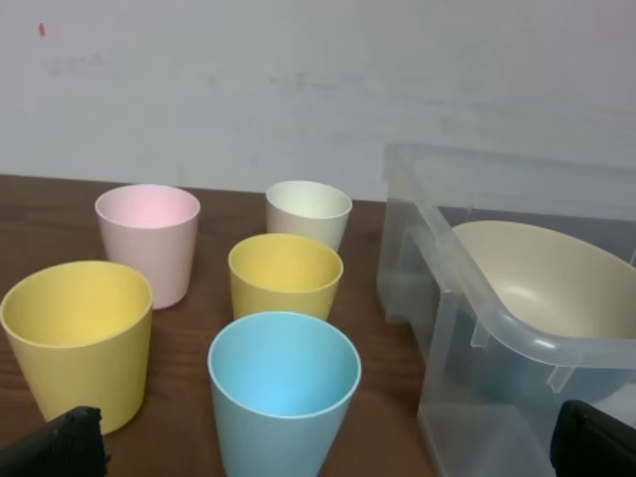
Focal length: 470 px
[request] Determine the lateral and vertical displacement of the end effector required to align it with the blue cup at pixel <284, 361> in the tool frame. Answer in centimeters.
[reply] 2 to the left and 10 down
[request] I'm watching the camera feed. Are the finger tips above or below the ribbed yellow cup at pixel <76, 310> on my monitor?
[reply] below
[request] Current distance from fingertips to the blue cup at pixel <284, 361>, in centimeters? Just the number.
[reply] 18
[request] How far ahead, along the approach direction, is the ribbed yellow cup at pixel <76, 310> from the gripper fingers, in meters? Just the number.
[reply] 0.18
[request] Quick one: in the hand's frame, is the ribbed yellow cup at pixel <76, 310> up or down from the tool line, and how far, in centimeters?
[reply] 8 down
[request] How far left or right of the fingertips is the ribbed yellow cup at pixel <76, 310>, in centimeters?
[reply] 15 to the left
